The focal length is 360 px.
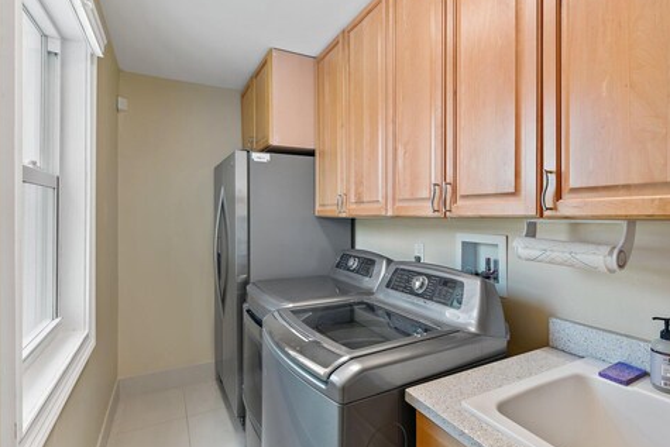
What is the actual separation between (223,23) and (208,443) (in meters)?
2.42

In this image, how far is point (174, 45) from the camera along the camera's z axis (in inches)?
94.2

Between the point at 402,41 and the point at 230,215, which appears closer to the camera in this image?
the point at 402,41

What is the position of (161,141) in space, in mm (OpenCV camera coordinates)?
(-1331, -649, 3029)

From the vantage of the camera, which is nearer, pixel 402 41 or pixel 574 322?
pixel 574 322

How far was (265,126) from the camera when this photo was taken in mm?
2418

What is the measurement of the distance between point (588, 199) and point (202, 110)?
3008mm

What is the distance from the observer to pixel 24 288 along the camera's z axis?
4.89 feet

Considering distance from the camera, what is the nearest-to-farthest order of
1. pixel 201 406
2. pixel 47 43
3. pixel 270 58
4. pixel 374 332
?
pixel 374 332 → pixel 47 43 → pixel 270 58 → pixel 201 406

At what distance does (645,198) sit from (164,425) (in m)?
2.86

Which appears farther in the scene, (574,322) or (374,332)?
(374,332)

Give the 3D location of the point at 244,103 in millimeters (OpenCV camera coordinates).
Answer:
(-721, -999, 3098)

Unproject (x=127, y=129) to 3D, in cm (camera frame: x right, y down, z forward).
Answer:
(-153, -72, 293)

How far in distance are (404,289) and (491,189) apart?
66 centimetres

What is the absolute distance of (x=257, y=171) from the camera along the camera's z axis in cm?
229

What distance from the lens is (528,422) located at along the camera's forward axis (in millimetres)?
904

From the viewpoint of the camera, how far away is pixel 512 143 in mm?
965

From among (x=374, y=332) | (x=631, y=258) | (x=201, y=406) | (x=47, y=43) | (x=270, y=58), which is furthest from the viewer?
(x=201, y=406)

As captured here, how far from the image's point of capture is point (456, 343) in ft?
3.64

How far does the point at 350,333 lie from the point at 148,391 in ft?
7.56

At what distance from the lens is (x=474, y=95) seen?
1.10 metres

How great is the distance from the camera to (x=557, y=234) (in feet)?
3.90

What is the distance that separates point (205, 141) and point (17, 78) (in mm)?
2329
